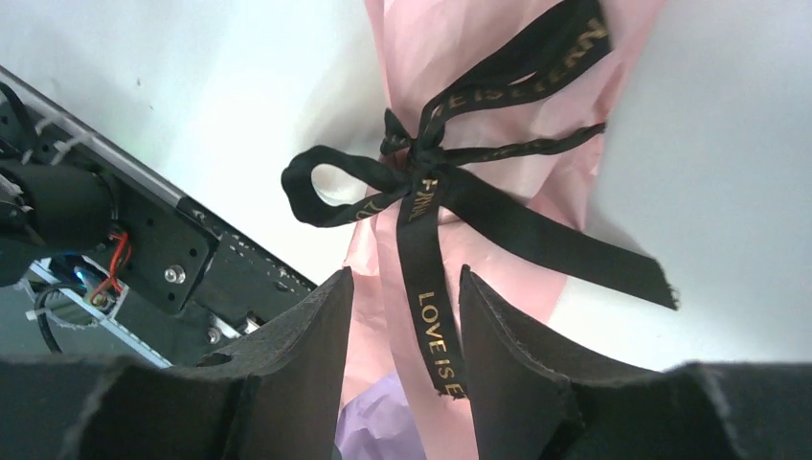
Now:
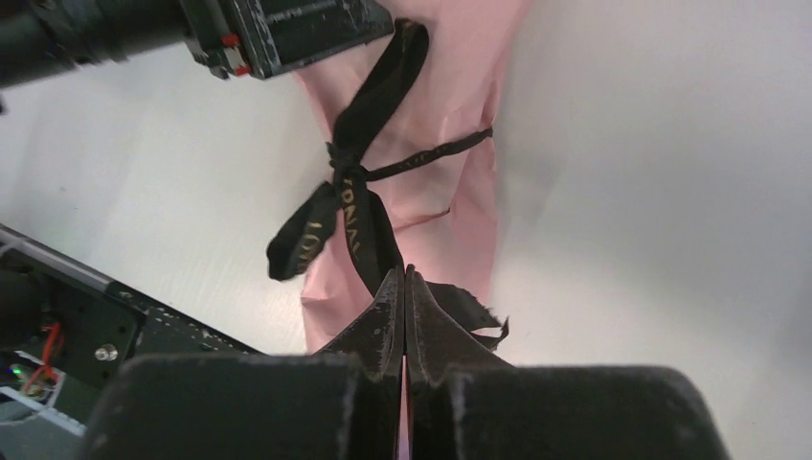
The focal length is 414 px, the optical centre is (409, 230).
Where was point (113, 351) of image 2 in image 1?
[182, 273]
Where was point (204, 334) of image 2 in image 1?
[281, 273]
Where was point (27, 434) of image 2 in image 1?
[87, 340]
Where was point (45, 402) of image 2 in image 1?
[107, 313]
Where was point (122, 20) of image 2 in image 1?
moved
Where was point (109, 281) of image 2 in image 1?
[182, 196]
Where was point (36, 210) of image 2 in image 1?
[110, 103]
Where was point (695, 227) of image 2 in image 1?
out of view
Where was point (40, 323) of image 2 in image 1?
[108, 230]
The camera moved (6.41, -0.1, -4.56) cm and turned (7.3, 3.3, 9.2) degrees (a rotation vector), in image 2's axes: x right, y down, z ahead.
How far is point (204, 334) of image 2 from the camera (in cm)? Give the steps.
In image 1: (281, 273)
Lens distortion: small
Corrected for the turn = (281, 273) rotated by (-7.3, -3.3, -9.2) degrees = (264, 352)
Shift in x = 264 - 204 = 60 px
Pixels from centre = 264 - 409 = -145 px
Depth = (focal length * move right - pixels from centre * move ahead) / shift = (414 * 6.41 - (-145) * (-4.56)) / 60 = (2653.74 - 661.2) / 60 = 1992.54 / 60 = 33.2 cm
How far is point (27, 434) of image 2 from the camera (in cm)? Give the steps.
In image 1: (87, 340)
Lens distortion: small
Corrected for the turn = (87, 340) rotated by (-7.3, -3.3, -9.2) degrees = (57, 464)
Shift in x = 57 - 27 = 30 px
Pixels from centre = 57 - 409 = -352 px
Depth = (focal length * move right - pixels from centre * move ahead) / shift = (414 * 6.41 - (-352) * (-4.56)) / 30 = (2653.74 - 1605.12) / 30 = 1048.62 / 30 = 35.0 cm
